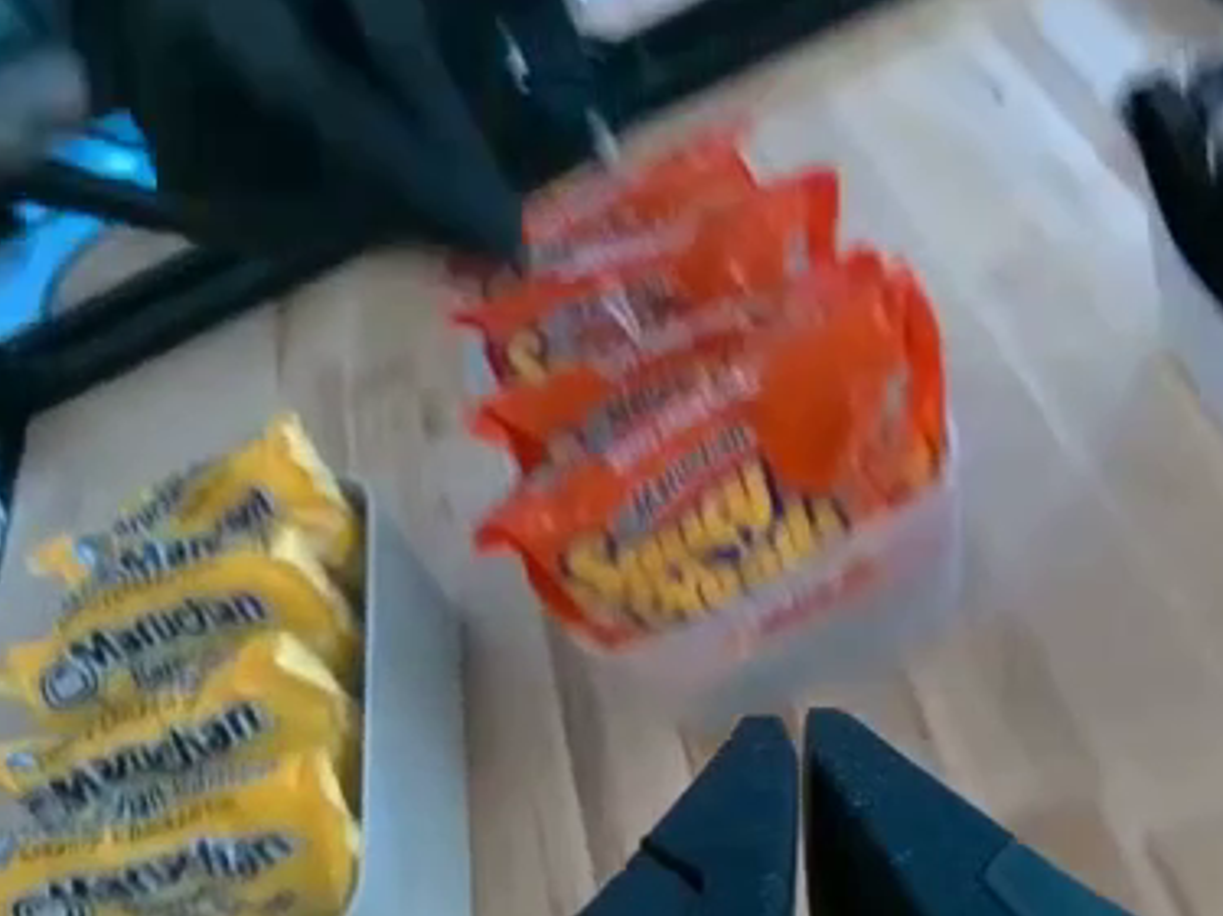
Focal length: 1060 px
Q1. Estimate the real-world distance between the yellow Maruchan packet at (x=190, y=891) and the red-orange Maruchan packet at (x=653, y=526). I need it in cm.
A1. 18.0 centimeters

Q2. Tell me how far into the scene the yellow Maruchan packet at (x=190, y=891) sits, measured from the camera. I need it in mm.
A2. 319 millimeters

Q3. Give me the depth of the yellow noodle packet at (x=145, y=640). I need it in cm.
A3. 37.1 centimeters

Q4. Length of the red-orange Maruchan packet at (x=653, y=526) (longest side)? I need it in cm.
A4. 13.6 centimeters

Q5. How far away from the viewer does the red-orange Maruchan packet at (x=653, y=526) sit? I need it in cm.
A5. 30.5 centimeters

